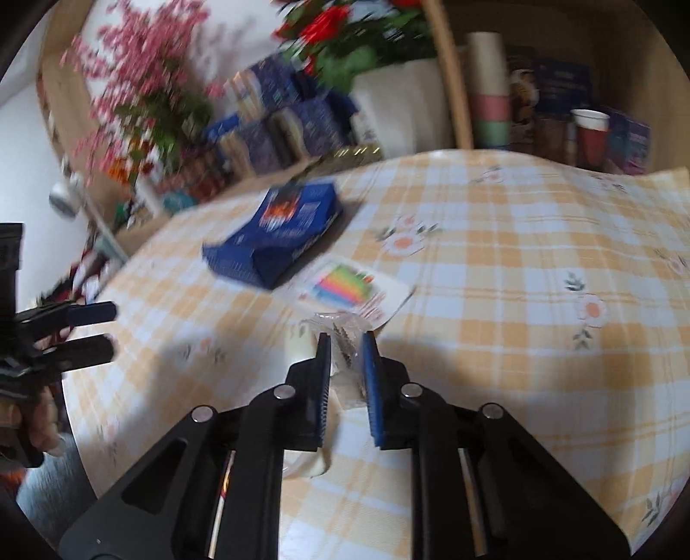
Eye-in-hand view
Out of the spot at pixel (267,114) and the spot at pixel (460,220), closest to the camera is the spot at pixel (460,220).
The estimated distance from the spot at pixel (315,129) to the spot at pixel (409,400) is 689 millimetres.
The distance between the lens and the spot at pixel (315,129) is 612 millimetres.
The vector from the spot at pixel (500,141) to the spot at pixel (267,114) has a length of 585 millimetres.
